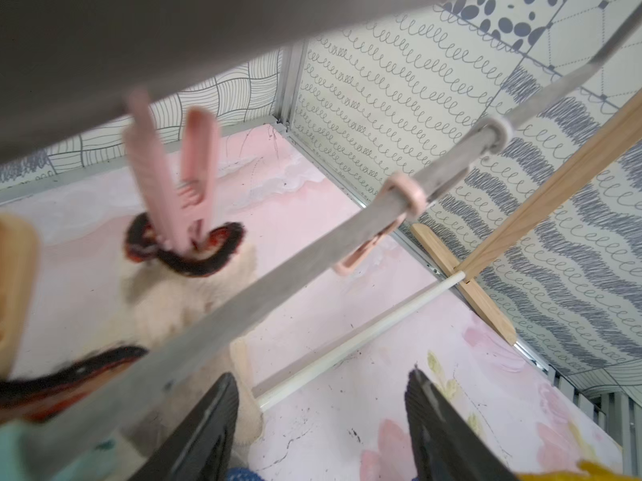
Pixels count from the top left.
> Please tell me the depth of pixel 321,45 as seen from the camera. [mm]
474
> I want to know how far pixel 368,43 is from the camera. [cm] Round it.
42
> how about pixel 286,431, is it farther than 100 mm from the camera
yes
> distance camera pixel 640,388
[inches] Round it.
15
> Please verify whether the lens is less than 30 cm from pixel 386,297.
no
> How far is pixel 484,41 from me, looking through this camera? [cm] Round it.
32
